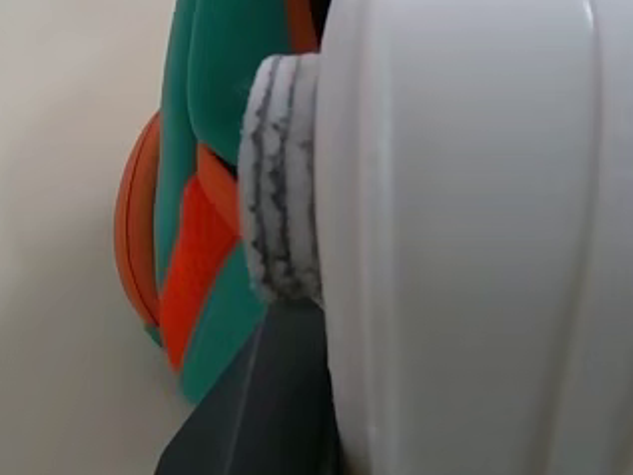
Along the camera's viewing axis, the point at (500, 144) is 5.1 cm out.
Relative to the camera, the point at (320, 250) sits at a depth of 5.8 cm.
The point at (208, 416) sits 6.6 cm from the camera.
From the lens, the point at (340, 348) is about 5.6 cm away.
Measured from the camera, the point at (170, 458) is 6.3 cm away.
Relative to the camera, the point at (272, 88) sits at a depth of 6.6 cm.
The camera depth at the point at (540, 56) is 5.2 cm.
